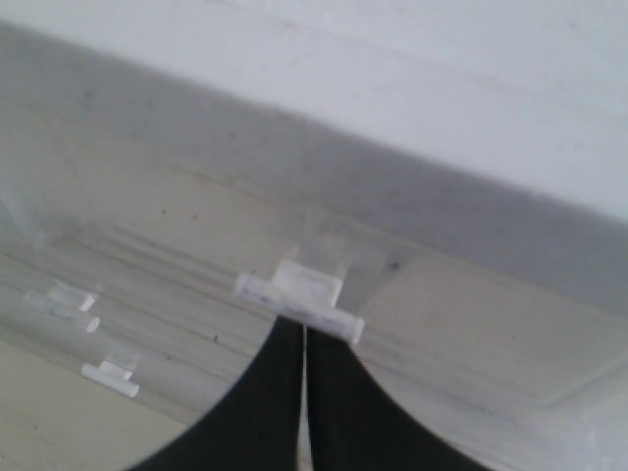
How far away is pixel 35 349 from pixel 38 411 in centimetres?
3.7

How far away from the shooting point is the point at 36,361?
282 mm

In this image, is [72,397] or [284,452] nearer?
[284,452]

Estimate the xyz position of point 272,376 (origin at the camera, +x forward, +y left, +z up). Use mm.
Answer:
(85, 7, -28)

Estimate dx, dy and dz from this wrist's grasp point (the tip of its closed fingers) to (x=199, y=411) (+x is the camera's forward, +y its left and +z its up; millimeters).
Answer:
(149, 62, -77)

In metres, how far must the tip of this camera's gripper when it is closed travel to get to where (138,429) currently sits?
0.19

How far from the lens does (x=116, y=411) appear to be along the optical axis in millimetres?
268

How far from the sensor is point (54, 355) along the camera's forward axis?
0.28 m

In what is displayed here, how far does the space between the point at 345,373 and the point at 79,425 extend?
235 mm

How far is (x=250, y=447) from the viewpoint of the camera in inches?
2.50

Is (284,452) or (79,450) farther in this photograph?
(79,450)

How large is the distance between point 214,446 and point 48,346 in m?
0.27

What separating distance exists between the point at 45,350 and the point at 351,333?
0.26 m

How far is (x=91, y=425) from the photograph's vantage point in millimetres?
263

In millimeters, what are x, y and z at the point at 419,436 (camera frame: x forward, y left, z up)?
(69, -15, -31)

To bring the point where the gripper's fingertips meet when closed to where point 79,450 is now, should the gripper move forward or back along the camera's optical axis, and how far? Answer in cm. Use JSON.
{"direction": "forward", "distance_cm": 13.5}

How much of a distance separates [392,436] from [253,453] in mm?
19

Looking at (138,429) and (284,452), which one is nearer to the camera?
(284,452)

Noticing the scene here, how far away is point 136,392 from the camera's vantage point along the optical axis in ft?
0.89

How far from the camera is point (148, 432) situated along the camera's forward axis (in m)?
0.26

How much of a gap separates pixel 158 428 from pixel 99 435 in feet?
0.10

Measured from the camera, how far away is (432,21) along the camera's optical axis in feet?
0.27

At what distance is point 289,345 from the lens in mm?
96

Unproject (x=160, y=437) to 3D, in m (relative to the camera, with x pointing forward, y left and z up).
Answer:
(0.261, 0.081, -0.119)
